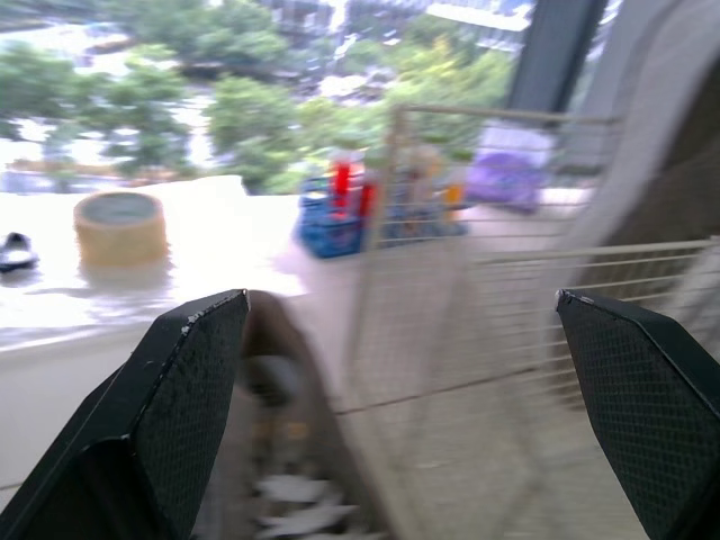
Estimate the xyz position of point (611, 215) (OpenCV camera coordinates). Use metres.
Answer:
(0.149, -0.033, 0.264)

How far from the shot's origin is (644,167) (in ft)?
0.816

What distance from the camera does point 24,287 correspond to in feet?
1.200

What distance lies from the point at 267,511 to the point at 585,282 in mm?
215

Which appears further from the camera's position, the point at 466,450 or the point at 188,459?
the point at 466,450

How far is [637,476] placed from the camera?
0.071 m

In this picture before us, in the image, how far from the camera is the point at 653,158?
0.245 metres

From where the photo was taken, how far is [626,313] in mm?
80

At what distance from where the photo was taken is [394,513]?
0.264 m

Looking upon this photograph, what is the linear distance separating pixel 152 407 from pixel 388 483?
0.251 m

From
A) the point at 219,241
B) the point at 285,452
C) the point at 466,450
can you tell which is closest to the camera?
the point at 285,452

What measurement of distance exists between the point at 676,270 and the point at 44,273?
1.560ft

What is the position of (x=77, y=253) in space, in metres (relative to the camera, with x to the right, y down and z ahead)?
(-0.268, -0.016, 0.412)

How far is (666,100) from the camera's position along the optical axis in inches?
9.44

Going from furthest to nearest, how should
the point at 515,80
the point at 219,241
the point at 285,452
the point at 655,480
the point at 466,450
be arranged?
the point at 515,80 > the point at 219,241 > the point at 466,450 > the point at 285,452 > the point at 655,480

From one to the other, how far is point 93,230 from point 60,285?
0.054 metres

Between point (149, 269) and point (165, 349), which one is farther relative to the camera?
point (149, 269)

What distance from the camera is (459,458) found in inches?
11.75

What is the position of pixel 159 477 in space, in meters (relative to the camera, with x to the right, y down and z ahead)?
(-0.028, 0.029, 0.061)

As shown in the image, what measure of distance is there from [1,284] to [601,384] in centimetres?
44.8

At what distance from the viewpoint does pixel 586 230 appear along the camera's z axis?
0.278 meters

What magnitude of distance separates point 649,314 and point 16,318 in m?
0.411

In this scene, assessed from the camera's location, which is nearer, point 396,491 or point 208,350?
point 208,350
